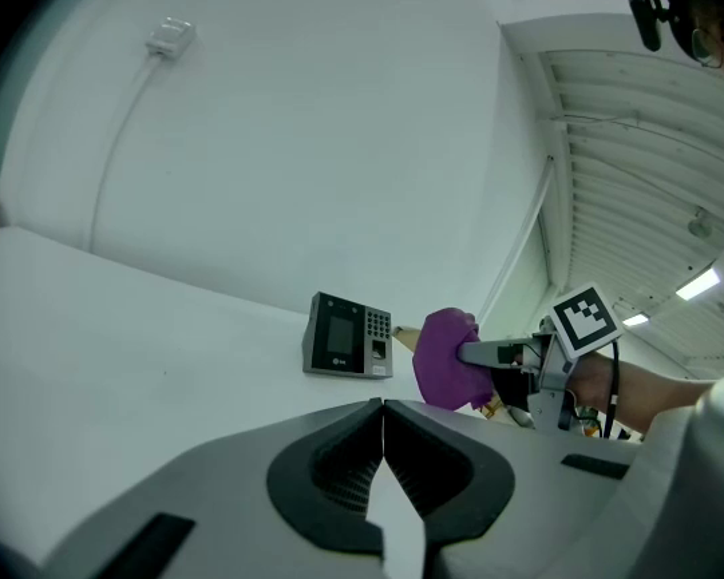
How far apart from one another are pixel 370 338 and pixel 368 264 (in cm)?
40.1

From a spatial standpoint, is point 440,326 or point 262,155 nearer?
point 440,326

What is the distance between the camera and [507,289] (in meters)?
1.95

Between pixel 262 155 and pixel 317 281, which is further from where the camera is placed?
pixel 317 281

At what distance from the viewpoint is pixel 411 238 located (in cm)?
76.7

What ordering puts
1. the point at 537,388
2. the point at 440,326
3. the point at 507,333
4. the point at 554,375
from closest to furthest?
the point at 554,375 → the point at 537,388 → the point at 440,326 → the point at 507,333

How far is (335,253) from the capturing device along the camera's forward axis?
24.66 inches

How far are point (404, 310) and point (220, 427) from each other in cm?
83.5

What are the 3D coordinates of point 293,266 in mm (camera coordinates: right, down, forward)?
(-196, -67, 573)

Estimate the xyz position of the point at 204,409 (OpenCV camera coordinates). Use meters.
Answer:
(-0.165, 0.119, 0.159)

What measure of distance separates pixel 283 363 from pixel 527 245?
2650 mm

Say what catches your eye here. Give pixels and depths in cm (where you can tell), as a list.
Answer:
- cable outlet (167, 32)
- cloth (448, 359): 25.2 cm

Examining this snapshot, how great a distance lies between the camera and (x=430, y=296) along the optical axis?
0.98 metres

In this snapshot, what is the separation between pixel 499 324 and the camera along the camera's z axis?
7.394 feet

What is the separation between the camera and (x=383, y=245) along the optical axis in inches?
27.97

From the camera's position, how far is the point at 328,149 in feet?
1.62

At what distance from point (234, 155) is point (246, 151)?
2.9 cm

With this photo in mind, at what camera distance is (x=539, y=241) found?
2.10m
